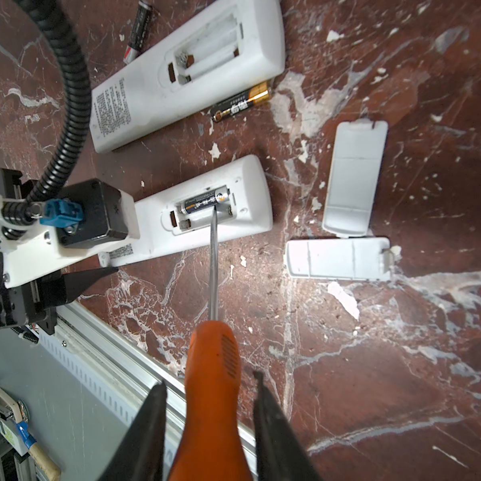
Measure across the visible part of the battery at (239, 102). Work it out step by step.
Actual span ≈ 4.2 cm
Opposite edges: (211, 115), (268, 89)
Span in the image = √((268 − 211)² + (115 − 89)²) = 63 px
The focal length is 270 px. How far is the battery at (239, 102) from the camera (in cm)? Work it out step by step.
Depth = focal length × actual span / span in the image = 270 × 4.2 / 63 = 18.0 cm
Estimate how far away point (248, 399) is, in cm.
24.3
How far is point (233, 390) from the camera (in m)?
0.092
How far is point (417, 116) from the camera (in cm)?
13.9
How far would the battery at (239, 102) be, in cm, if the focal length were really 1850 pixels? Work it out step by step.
Depth = focal length × actual span / span in the image = 1850 × 4.2 / 63 = 123.3 cm
